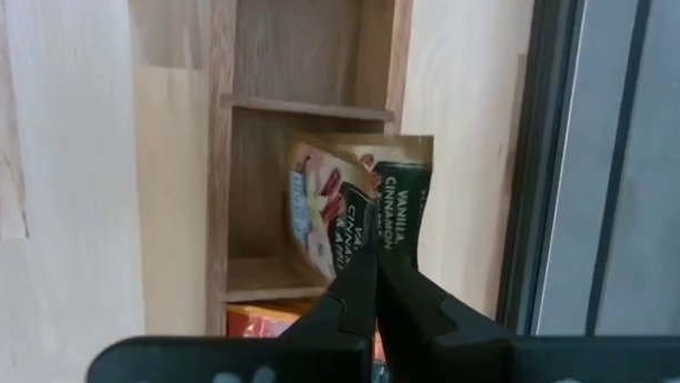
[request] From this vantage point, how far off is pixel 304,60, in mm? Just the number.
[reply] 182
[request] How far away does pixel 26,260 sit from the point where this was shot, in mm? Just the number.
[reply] 161
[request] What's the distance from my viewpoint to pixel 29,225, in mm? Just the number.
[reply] 159
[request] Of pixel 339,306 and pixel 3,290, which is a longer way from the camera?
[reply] pixel 3,290
